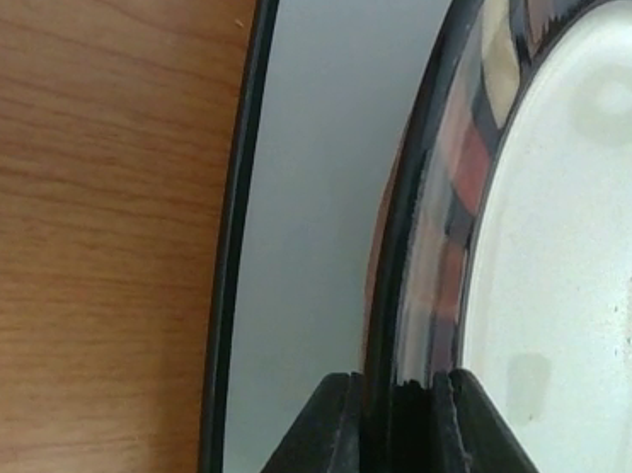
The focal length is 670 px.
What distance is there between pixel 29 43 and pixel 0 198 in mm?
29

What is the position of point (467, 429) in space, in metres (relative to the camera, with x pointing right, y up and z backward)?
(0.017, -0.021, -0.074)

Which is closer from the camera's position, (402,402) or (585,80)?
(402,402)

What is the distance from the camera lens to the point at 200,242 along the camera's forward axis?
145mm

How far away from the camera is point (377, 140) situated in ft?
0.51

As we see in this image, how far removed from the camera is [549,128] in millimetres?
146

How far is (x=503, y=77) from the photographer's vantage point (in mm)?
116

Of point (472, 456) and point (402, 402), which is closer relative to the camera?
point (472, 456)

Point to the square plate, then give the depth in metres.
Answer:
[316, 152], 0.147 metres

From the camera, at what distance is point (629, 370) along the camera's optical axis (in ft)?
0.57

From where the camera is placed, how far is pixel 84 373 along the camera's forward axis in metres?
0.13

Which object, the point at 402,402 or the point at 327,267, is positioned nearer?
the point at 402,402

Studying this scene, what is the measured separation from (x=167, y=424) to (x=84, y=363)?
2.2 cm

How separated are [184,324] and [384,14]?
81mm

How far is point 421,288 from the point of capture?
3.65 inches

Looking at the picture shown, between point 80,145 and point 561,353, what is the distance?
116mm

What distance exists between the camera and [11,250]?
4.95 inches

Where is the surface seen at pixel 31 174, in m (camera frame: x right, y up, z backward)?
(-0.052, 0.012, -0.127)
